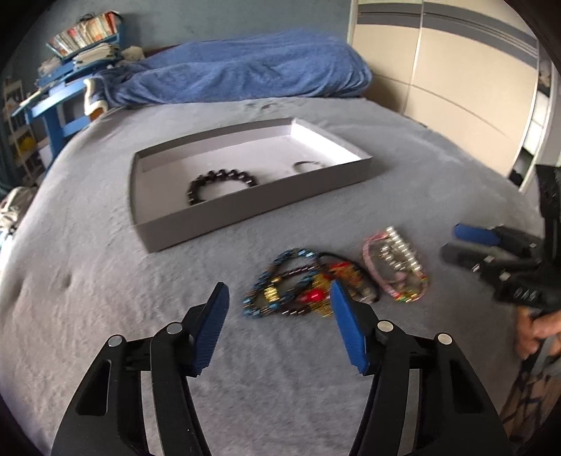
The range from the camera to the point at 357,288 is 0.150 m.
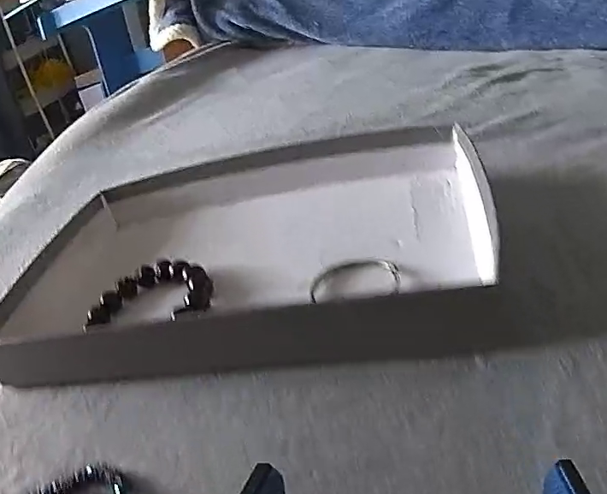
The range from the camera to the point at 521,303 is 0.237 m.
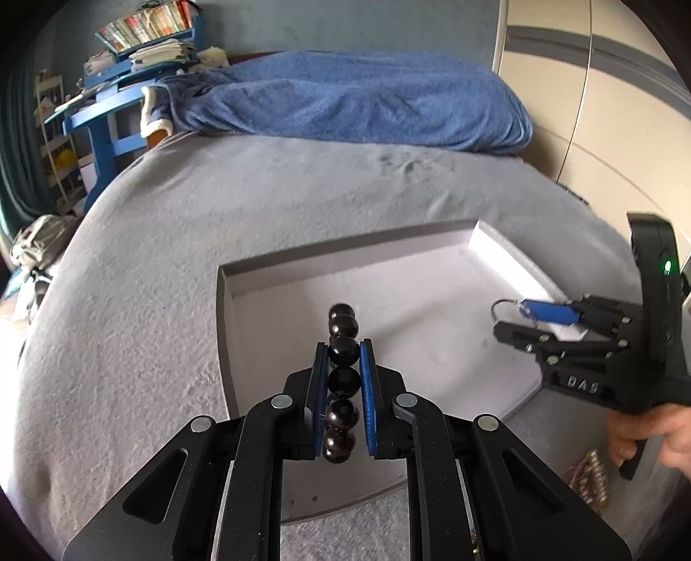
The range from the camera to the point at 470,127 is 0.699 m.
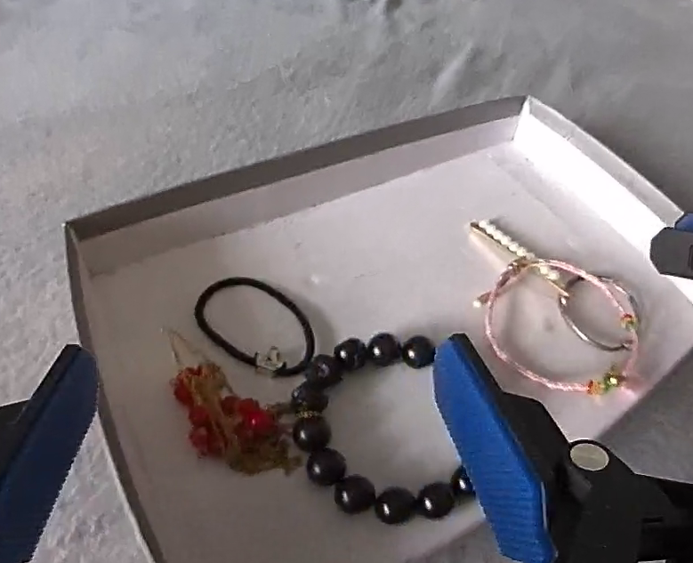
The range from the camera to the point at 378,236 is 0.286 m.
